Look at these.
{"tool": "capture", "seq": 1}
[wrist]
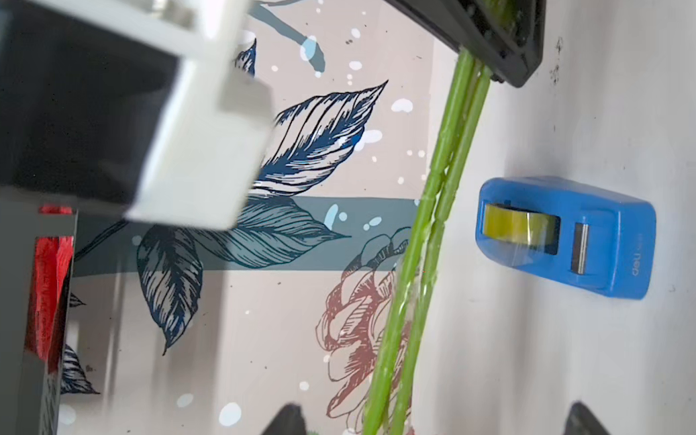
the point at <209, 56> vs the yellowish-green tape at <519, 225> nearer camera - The point at <209, 56>
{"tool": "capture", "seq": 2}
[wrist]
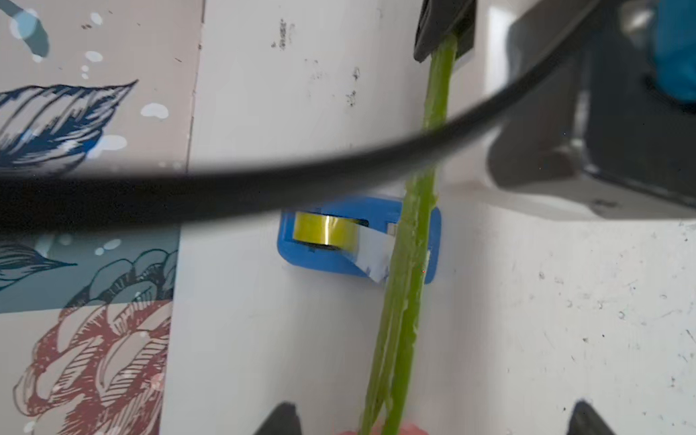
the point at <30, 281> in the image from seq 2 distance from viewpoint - 50.0 cm
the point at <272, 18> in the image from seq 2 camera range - 46.7 cm
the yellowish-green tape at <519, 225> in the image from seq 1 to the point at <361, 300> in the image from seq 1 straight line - 34.9 cm
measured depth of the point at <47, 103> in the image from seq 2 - 49.9 cm
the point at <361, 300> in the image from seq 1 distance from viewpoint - 59.1 cm
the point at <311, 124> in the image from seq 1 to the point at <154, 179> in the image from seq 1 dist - 48.9 cm
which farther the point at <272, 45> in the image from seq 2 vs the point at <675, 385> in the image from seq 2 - The point at <272, 45> in the image from seq 2
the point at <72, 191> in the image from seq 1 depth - 8.5 cm
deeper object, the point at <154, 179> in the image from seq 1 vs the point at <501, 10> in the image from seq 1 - The point at <501, 10> in the image from seq 1
